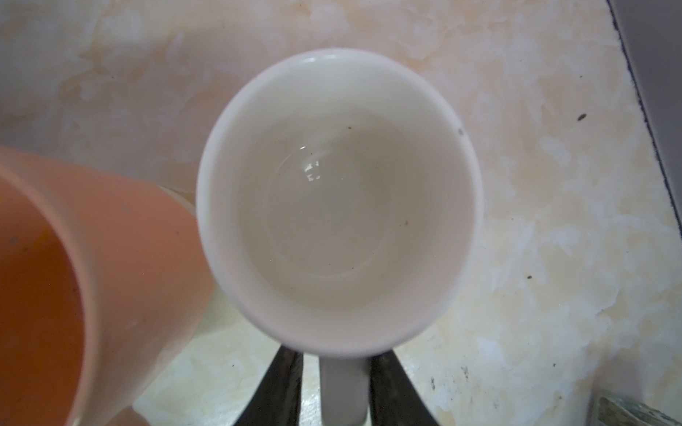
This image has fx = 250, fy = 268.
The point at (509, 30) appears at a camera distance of 0.17 m.
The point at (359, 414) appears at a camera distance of 0.08 m.
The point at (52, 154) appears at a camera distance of 0.14 m.
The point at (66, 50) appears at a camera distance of 0.14 m.
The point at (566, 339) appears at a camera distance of 0.17 m.
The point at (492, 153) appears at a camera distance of 0.17 m.
